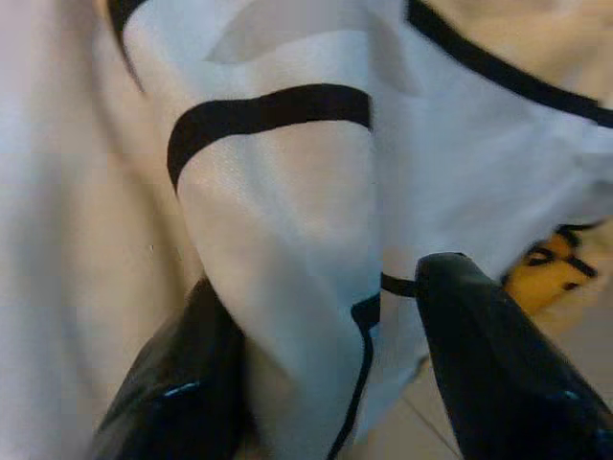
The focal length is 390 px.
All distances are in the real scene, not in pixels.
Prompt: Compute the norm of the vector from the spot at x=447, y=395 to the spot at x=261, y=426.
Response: 36 millimeters

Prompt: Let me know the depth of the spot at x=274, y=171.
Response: 69 millimeters

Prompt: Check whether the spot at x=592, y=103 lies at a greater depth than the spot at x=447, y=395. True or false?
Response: true

